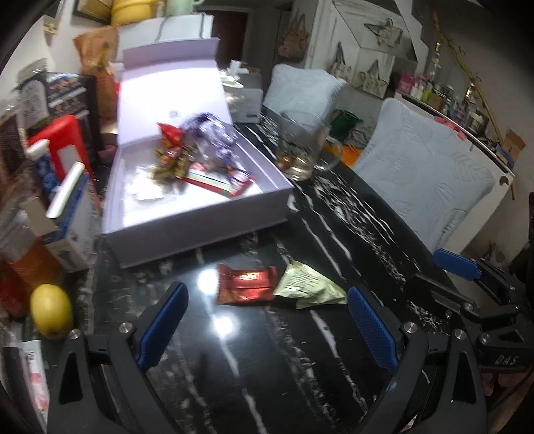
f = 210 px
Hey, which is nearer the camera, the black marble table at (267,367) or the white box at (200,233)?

The black marble table.

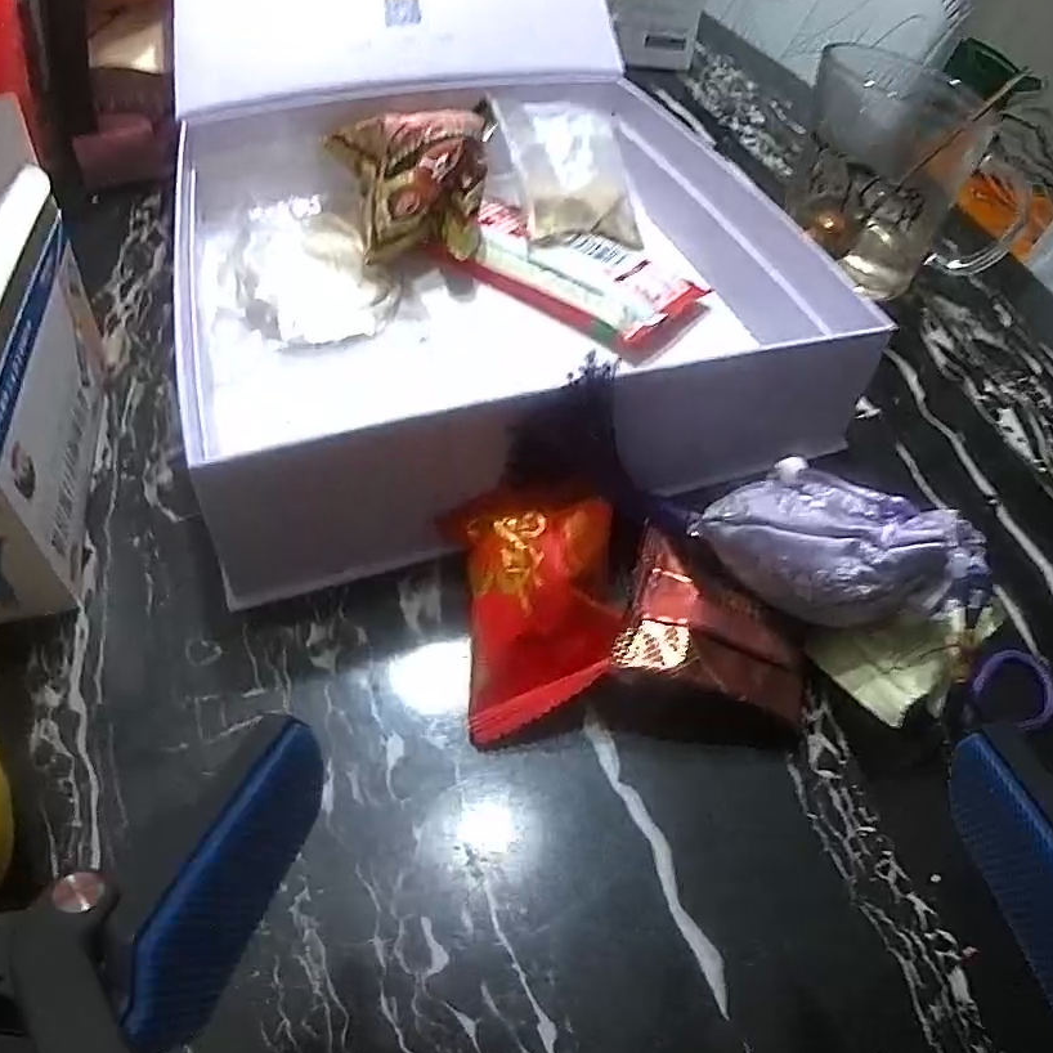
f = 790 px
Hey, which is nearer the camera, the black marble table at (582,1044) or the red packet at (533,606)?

The black marble table.

